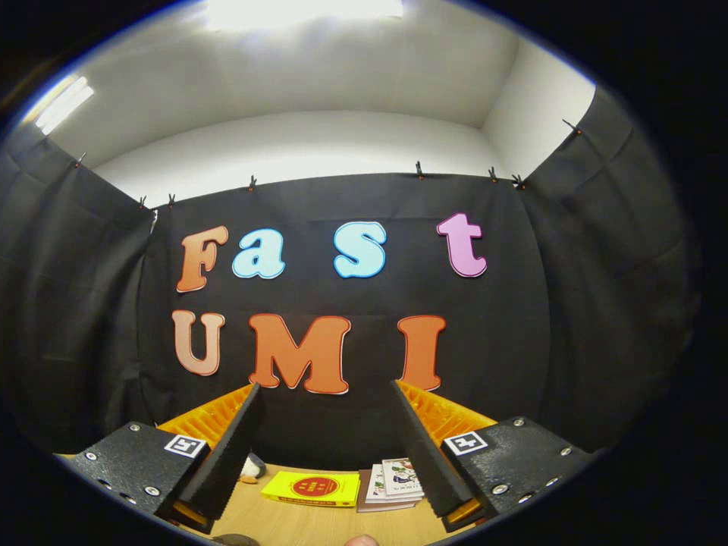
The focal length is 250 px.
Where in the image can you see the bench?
(303, 524)

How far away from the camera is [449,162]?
1.804 m

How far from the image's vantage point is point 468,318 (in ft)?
2.555

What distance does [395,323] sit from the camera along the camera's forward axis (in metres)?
0.792

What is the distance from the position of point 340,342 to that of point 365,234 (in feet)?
1.467

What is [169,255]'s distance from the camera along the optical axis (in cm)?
101.7

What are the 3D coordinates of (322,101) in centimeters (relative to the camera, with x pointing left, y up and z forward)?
(30.0, 188.4, 180.0)

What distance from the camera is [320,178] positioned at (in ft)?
3.462

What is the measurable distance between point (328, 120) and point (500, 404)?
8.319 ft

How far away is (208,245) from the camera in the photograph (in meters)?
0.996

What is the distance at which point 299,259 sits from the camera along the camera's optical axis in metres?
0.904

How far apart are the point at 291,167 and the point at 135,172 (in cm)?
192.9

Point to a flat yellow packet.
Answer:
[312,487]

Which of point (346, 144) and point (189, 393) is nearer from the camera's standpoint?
point (189, 393)

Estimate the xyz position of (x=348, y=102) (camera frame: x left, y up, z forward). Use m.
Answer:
(0.061, 1.875, 1.848)

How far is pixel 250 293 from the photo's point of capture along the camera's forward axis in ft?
2.893

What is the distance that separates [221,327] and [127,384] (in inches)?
27.92

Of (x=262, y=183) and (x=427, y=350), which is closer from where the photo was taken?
(x=427, y=350)

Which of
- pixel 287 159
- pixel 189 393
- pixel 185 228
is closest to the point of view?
pixel 189 393
